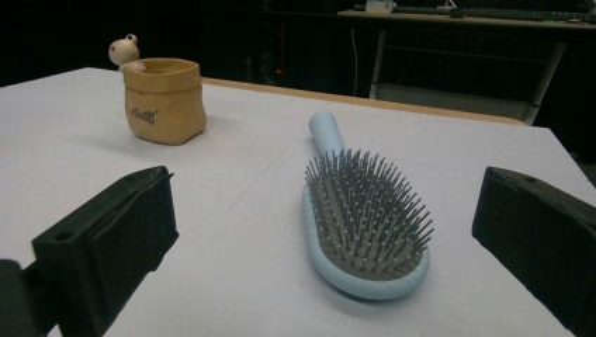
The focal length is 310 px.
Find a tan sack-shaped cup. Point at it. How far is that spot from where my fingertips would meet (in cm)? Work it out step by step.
Where the fingertips would meet: pixel (321, 186), depth ≈ 11.2 cm
Tan sack-shaped cup: pixel (165, 101), depth ≈ 30.3 cm
Ahead = object depth - fingertip depth = 30.3 - 11.2 = 19.1 cm
Right of the fingertips ≈ -14.0 cm
Down from the fingertips ≈ -7.3 cm
Distance = √(ahead² + right² + down²) = √(19.1² + (-14.0)² + (-7.3)²) = 24.8 cm
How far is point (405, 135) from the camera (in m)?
0.360
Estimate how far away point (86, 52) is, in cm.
123.5
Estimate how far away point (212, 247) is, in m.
0.201
